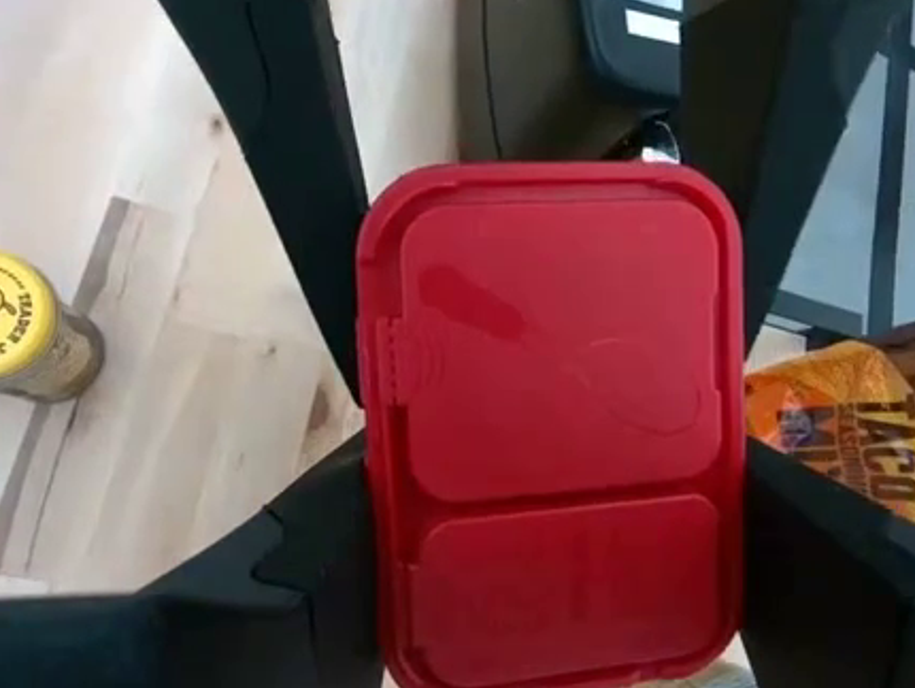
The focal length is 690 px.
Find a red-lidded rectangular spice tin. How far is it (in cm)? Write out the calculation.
Position in the image: (552, 429)
Edges: (366, 440), (743, 431)
Apparent span = sqrt((743 - 366)^2 + (440 - 431)^2) = 377 px
Physical span ≈ 4.6 cm
Depth = focal length * physical span / apparent span = 690 * 4.6 / 377 = 8.4 cm
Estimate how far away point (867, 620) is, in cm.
6.7
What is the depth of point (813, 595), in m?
0.075
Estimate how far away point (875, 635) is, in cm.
6.5
